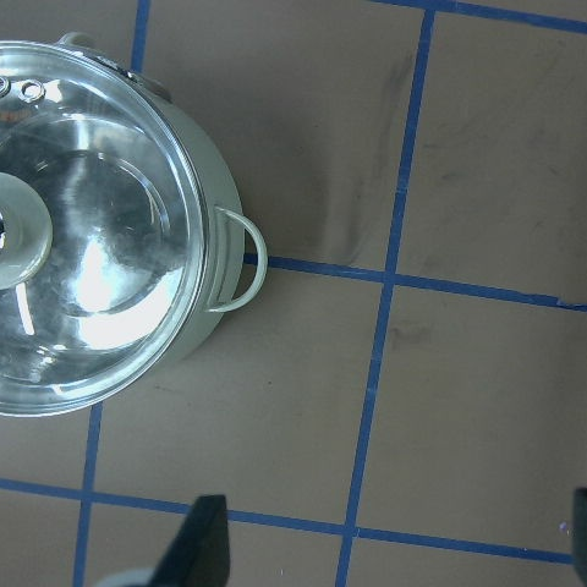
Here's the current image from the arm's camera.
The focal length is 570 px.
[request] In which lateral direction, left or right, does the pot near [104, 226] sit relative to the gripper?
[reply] left
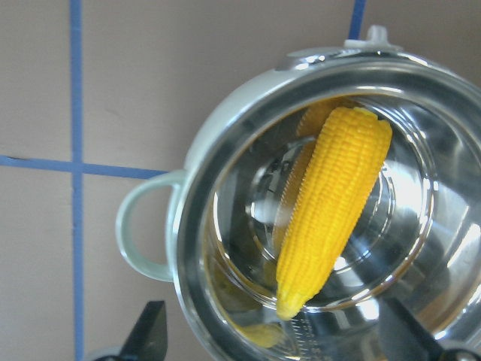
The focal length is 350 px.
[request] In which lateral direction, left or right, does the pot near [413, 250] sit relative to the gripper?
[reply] right
